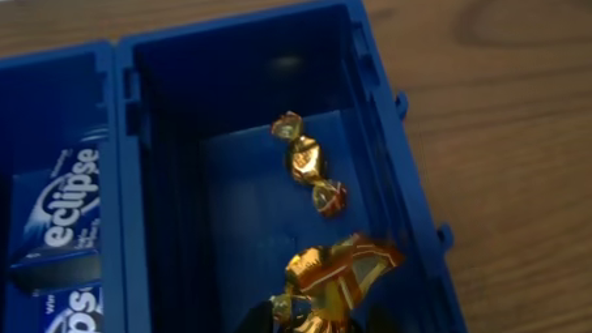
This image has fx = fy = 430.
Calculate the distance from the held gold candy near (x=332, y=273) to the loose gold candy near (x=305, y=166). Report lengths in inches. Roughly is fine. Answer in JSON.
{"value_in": 5}
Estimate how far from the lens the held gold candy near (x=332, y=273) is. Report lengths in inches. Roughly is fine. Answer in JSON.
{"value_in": 4}
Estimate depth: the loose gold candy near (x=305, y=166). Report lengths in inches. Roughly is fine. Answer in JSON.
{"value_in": 9}
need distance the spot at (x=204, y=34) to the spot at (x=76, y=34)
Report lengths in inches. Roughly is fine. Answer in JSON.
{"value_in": 6}
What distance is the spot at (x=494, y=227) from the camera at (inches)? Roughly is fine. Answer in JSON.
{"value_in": 8}
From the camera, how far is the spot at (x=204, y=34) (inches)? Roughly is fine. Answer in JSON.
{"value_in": 7}
